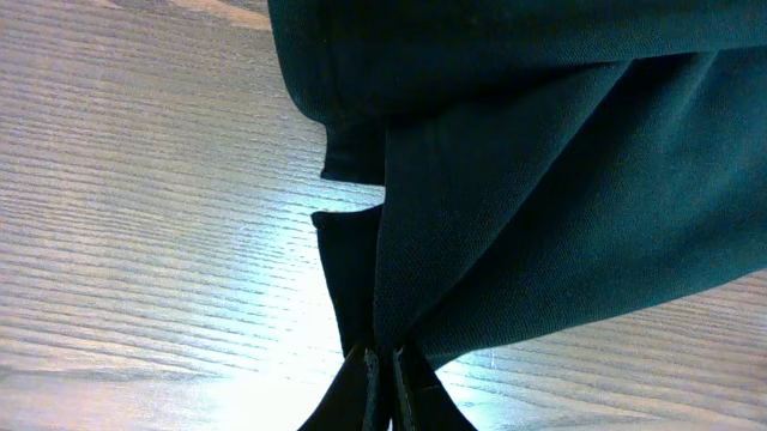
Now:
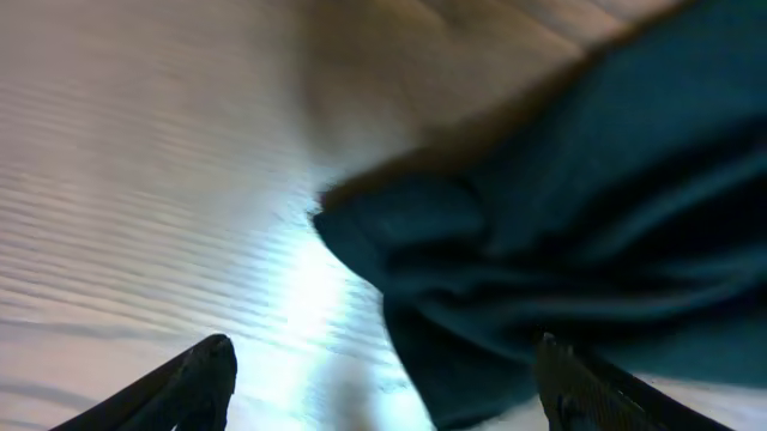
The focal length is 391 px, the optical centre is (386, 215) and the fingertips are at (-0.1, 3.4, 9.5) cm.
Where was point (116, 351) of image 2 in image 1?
[131, 392]
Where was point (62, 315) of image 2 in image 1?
[75, 361]
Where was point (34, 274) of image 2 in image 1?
[44, 324]
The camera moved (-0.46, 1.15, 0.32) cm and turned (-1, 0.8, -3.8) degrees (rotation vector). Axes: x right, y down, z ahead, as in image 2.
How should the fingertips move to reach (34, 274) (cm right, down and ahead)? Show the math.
Match in image 1: (44, 324)
Lens distortion: small
Corrected for the turn = (44, 324) rotated by (1, -0.8, 3.8) degrees = (29, 295)
Shift in y = 295 - 274 = 21 px
Pixels from centre = 295 - 215 = 80 px
Depth = (focal length · move down - pixels from centre · move ahead) / shift = (391 · 1.15 - 80 · 0.32) / 21 = (449.65 - 25.6) / 21 = 424.05 / 21 = 20.2 cm
Right of the camera ≈ -18.5 cm
Down from the camera ≈ 3.1 cm
From the fingertips = (right, down, depth) - fingertips = (-18.5, 3.1, 20.2) - (-0.1, 3.4, 9.5) = (-18.4, -0.3, 10.7) cm
Between the fingers? no
